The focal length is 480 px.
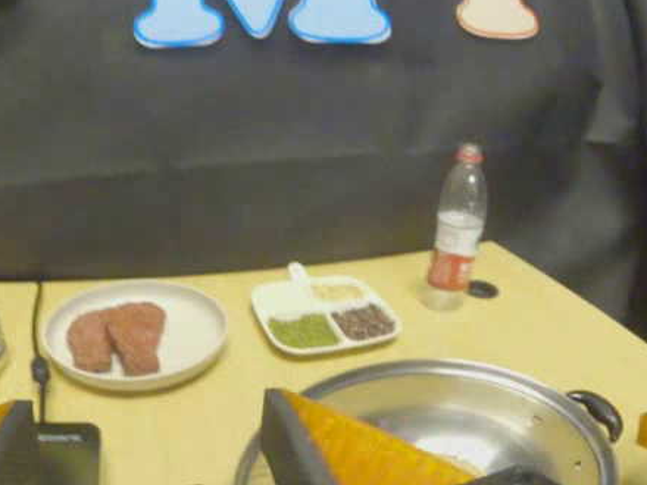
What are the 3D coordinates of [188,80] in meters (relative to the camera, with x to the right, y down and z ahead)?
(-0.162, -0.238, 0.552)

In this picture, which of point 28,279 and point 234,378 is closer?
point 234,378

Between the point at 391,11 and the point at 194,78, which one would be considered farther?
the point at 391,11

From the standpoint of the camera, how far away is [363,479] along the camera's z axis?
0.346ft

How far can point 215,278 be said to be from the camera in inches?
25.77

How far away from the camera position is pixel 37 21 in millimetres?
447

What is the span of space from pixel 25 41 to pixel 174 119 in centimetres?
23.1

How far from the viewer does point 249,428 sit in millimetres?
400

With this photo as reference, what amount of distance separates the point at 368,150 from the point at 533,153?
1.188ft

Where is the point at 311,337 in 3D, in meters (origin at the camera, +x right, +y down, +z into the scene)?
(-0.009, 0.118, 0.516)

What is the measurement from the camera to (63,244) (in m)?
0.569

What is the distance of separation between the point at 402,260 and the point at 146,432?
1.630 feet

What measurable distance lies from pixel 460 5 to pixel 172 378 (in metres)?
0.728

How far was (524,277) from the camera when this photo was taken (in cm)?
71.8

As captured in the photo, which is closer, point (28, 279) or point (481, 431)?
point (481, 431)

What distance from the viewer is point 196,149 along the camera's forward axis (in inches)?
23.13

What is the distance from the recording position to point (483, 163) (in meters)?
0.770

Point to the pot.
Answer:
(456, 413)
